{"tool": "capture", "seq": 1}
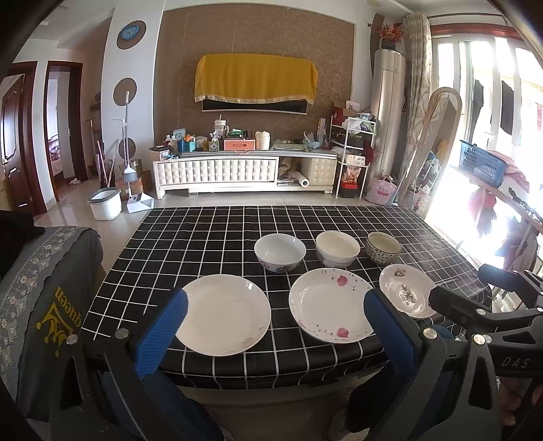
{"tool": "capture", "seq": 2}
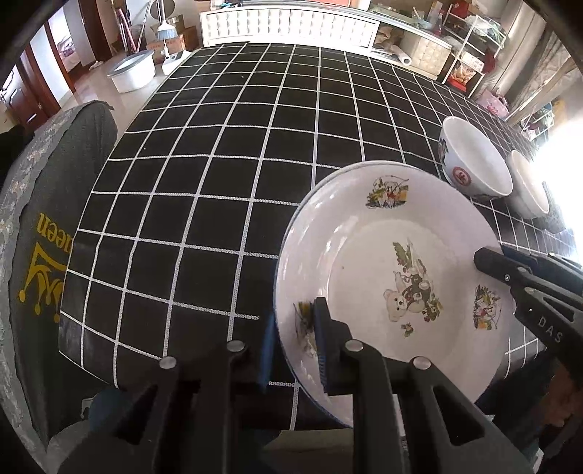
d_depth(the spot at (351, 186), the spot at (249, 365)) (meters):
0.06
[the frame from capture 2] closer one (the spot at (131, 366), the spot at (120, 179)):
spot at (131, 366)
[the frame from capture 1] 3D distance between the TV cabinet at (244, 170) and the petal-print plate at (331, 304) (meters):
1.53
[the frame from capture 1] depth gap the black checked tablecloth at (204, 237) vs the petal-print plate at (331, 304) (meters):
0.17
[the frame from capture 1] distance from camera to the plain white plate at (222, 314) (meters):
0.34
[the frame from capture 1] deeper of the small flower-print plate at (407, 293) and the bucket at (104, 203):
bucket
